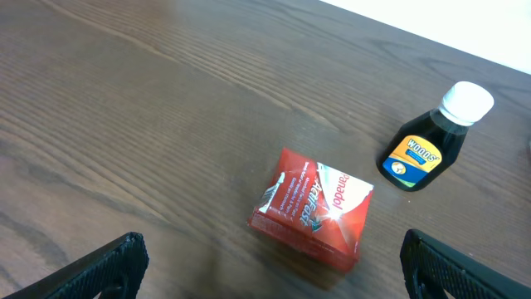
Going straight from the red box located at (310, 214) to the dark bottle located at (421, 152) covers 0.12 meters.
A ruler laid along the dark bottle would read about 0.11 meters.
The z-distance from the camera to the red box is 0.20 meters.
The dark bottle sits 0.23 meters from the camera.
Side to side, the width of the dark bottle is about 0.05 meters.
